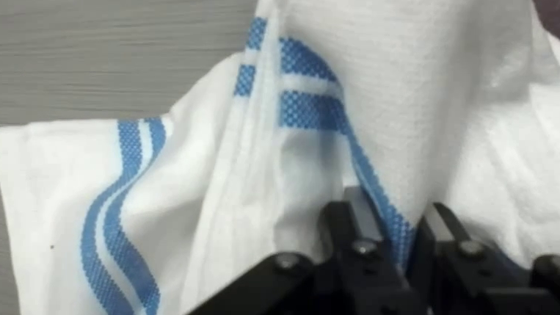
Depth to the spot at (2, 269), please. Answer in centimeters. 34.0
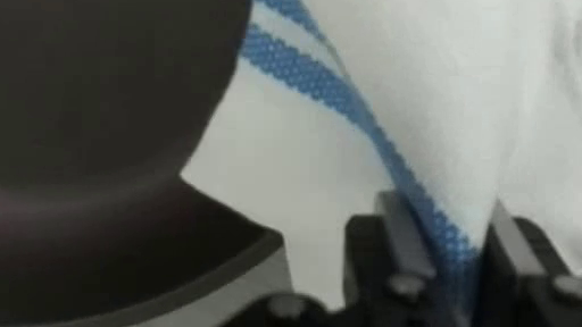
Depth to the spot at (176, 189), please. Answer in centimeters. 32.4
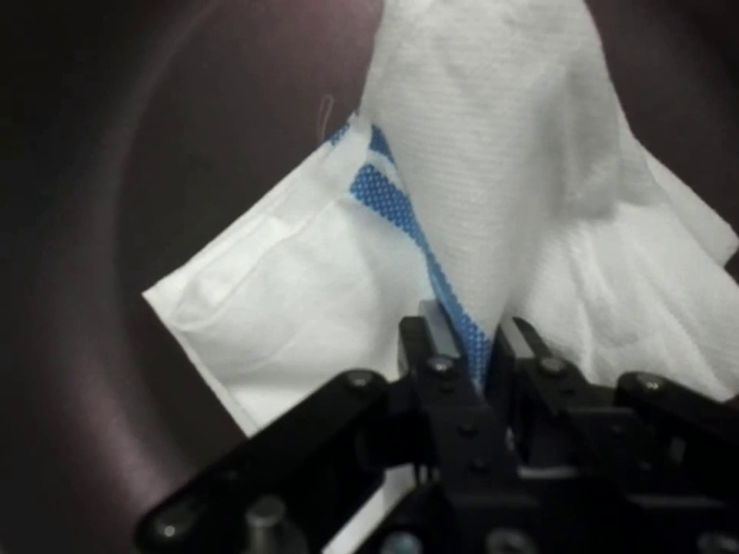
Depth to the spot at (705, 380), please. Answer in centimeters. 16.1
